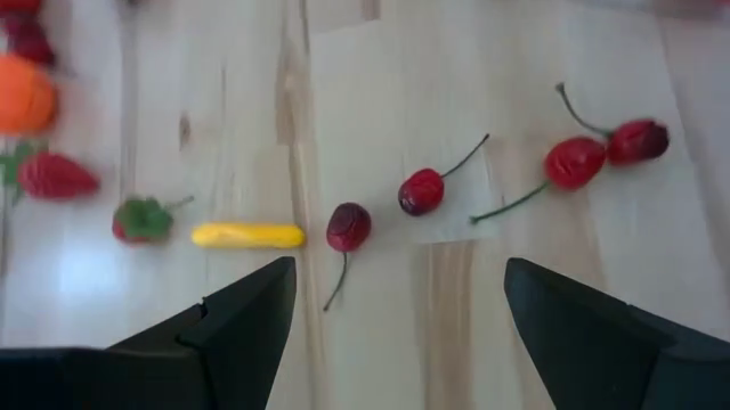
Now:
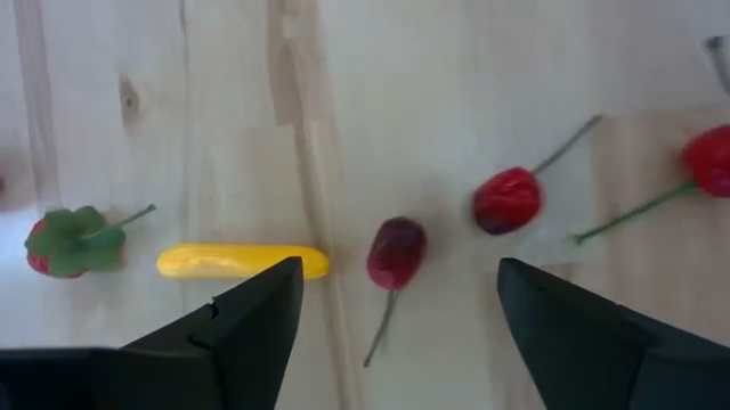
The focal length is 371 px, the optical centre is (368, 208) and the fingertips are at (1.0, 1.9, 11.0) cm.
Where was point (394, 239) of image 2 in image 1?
[343, 215]
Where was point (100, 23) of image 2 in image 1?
[172, 80]
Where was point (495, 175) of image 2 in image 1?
[413, 174]
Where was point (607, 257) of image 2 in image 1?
[499, 236]
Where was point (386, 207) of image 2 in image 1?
[344, 198]
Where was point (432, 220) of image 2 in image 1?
[376, 207]
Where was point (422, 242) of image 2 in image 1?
[365, 220]
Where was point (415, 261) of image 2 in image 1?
[361, 233]
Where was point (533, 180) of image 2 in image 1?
[438, 176]
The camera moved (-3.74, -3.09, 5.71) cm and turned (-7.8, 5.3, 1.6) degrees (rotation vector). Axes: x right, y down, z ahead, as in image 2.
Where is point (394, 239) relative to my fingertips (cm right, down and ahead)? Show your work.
In image 1: (343, 215)
Lens distortion: small
With the camera's turn undone = (343, 215) rotated by (7.8, -5.3, -1.6) degrees = (307, 165)
Shift in x = 307 - 394 = -87 px
Pixels from centre = 307 - 368 = -61 px
Depth = (focal length * move right - pixels from centre * move ahead) / shift = (371 * (-3.74) - (-61) * 5.71) / (-87) = (-1387.54 - (-348.31)) / (-87) = -1039.23 / (-87) = 11.9 cm
Right of the camera = (x - centre x) * depth / focal length = (394 - 368) * 11.9 / 371 = 0.8 cm
Down from the camera = (y - centre y) * depth / focal length = (239 - 208) * 11.9 / 371 = 1.0 cm
Offset = (right, down, depth) - fingertips = (0.8, 1.0, 11.9) - (1.0, 1.9, 11.0) = (-0.2, -0.9, 0.9) cm
Between the fingers? maybe
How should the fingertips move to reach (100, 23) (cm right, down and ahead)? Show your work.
In image 1: (172, 80)
Lens distortion: small
With the camera's turn undone = (172, 80) rotated by (7.8, -5.3, -1.6) degrees = (107, 17)
Shift in x = 107 - 100 = 7 px, too small to triangulate
Depth by eye ≈ 15.2 cm
Right of the camera ≈ -11.1 cm
Down from the camera ≈ -7.7 cm
Offset = (right, down, depth) - fingertips = (-11.1, -7.7, 15.2) - (1.0, 1.9, 11.0) = (-12.1, -9.6, 4.2) cm
Between the fingers? no
